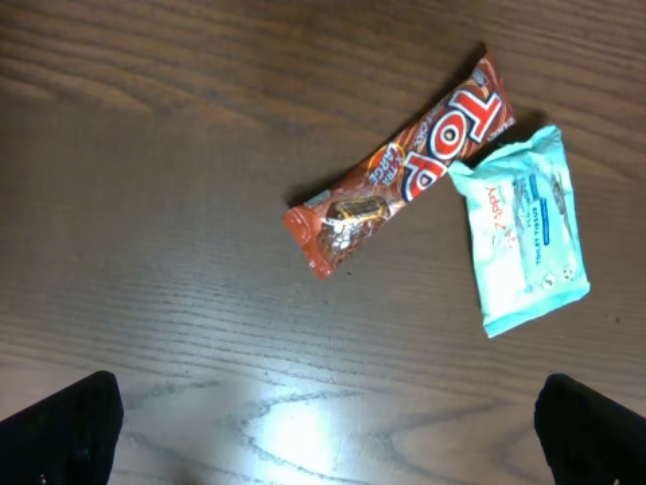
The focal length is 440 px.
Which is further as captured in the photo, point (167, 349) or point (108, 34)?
point (167, 349)

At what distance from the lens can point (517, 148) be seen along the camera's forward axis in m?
0.280

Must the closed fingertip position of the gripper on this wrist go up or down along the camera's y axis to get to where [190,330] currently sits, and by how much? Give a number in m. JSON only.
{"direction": "down", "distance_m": 0.028}

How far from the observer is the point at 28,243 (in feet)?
0.952

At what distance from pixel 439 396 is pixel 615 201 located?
198 millimetres

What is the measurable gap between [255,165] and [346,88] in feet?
0.264

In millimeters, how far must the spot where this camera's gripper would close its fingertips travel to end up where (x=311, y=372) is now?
234

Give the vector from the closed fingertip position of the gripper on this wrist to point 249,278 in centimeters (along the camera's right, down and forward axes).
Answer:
(-5.1, -0.9, 21.2)

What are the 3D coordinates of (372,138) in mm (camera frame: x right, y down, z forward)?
(34, -72, 301)

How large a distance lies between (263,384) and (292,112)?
194 mm

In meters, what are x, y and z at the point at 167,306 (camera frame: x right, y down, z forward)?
(-0.108, 0.045, 0.305)

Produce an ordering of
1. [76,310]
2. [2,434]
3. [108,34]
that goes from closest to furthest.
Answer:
[2,434], [108,34], [76,310]

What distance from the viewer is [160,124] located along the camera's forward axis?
0.943ft

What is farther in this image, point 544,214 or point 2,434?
point 544,214

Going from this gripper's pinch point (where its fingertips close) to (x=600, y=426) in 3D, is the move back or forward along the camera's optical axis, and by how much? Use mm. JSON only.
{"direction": "back", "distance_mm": 22}

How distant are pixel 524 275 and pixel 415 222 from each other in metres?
0.081

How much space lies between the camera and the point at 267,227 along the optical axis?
0.303 m

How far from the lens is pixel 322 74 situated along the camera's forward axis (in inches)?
11.50

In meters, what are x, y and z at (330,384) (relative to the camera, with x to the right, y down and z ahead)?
(0.005, 0.105, 0.324)

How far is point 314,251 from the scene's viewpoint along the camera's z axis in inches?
11.47

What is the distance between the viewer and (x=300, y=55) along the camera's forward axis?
0.289 m

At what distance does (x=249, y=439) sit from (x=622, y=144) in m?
0.352

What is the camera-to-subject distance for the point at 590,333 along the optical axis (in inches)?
13.26

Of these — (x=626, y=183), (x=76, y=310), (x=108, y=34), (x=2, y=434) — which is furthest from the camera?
(x=626, y=183)

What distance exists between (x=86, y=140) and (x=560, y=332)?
0.367 meters

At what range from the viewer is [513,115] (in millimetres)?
292
